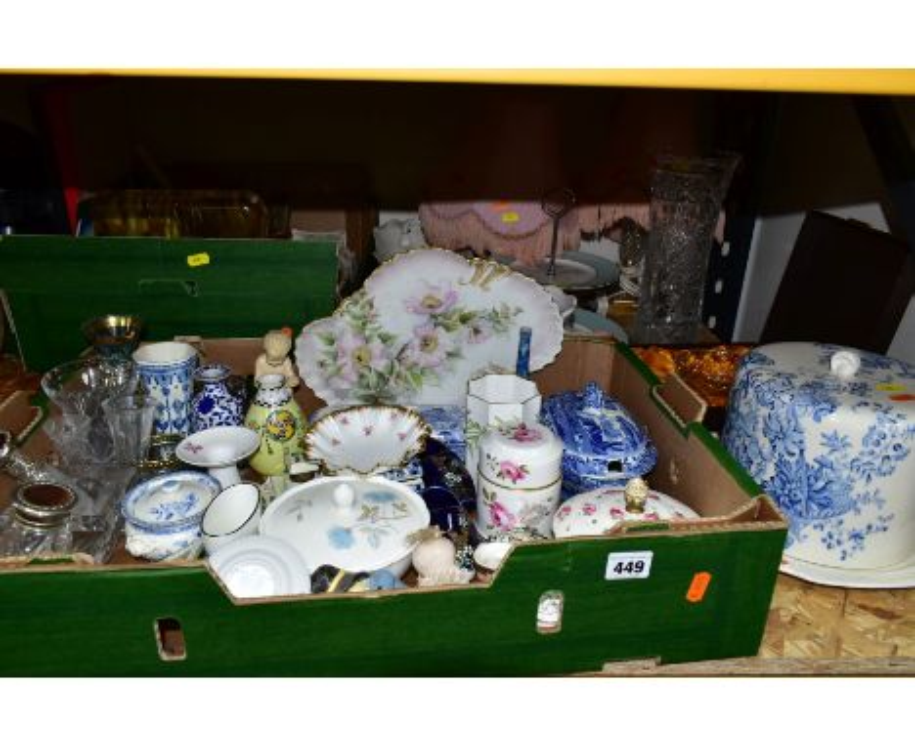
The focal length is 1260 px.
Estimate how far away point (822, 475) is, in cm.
117.8
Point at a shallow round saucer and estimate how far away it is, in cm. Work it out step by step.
Pixel: (261, 569)
Endpoints: (208, 559), (309, 577)
Apparent size = √((309 − 208)² + (577 − 559)²) = 103 px
Actual size ≈ 9.0 cm
Distance = focal length × actual size / apparent size = 1260 × 9.0 / 103 = 110.1 cm
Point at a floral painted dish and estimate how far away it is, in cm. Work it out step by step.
Pixel: (427, 331)
Endpoints: (300, 362), (552, 301)
Apparent size = √((552 − 300)² + (362 − 301)²) = 259 px
Actual size ≈ 29.0 cm
Distance = focal length × actual size / apparent size = 1260 × 29.0 / 259 = 141.1 cm
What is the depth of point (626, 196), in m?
1.761
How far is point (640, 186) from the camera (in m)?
1.751
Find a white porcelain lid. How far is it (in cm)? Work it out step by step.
Pixel: (348, 522)
Endpoints: (261, 520), (427, 522)
Apparent size = √((427 − 261)² + (522 − 520)²) = 166 px
Actual size ≈ 15.3 cm
Distance = focal length × actual size / apparent size = 1260 × 15.3 / 166 = 116.1 cm
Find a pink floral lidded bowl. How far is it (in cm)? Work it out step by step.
Pixel: (616, 510)
Endpoints: (554, 518), (691, 508)
Apparent size = √((691 − 554)² + (518 − 508)²) = 137 px
Actual size ≈ 12.7 cm
Distance = focal length × actual size / apparent size = 1260 × 12.7 / 137 = 116.8 cm
